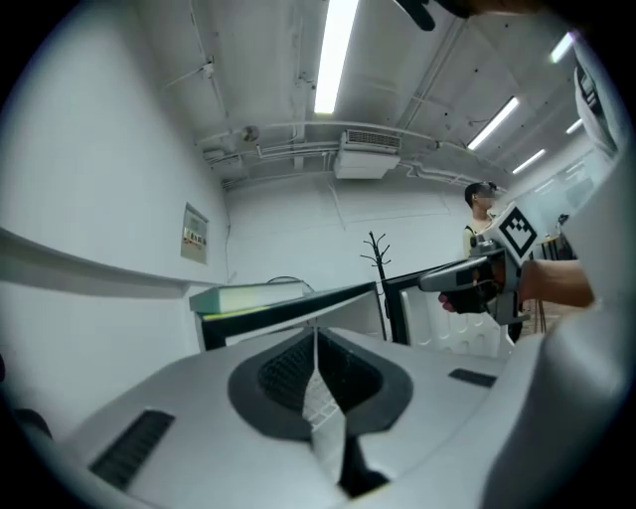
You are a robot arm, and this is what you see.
Prompt: is the spot at pixel 276,321 behind the spot at pixel 364,119 depth-wise
Response: No

Prompt: Measure how far the spot at pixel 257,303 and the spot at pixel 432,332 are from each other. Measure in inches.
Response: 17.3 in

Prompt: Please report the distance between the lens and the spot at pixel 323,224. Measure in inches.
Response: 86.3 in

Prompt: From the camera, how far is the spot at pixel 257,303, in inches?
Response: 7.7 in

Prompt: distance from camera to the spot at pixel 428,309, in inches?
Response: 12.9 in

Prompt: How much distance separates the camera from the spot at pixel 432,332, in inches?
Response: 12.4 in

Prompt: For this image, is the spot at pixel 379,233 less than 130 in away from the camera?
Response: Yes

